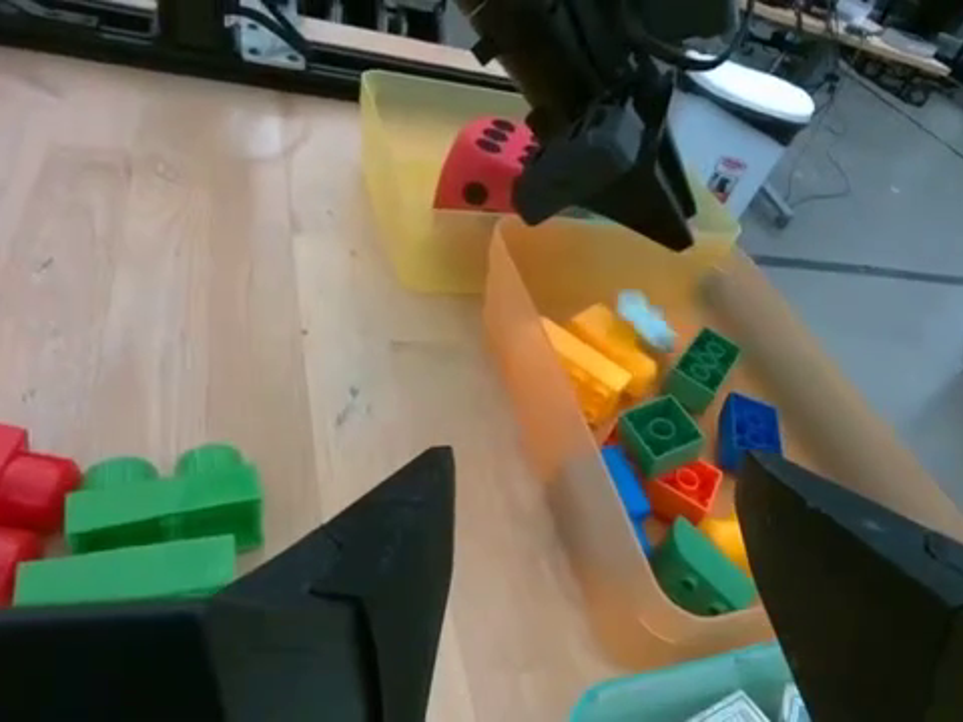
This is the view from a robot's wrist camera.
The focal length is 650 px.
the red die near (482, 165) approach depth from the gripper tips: 32.6 cm.
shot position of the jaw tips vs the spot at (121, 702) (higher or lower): Higher.
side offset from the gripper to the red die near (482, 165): 4.8 cm left.
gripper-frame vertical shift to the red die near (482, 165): 3.0 cm up.
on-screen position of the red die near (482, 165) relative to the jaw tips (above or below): Above.
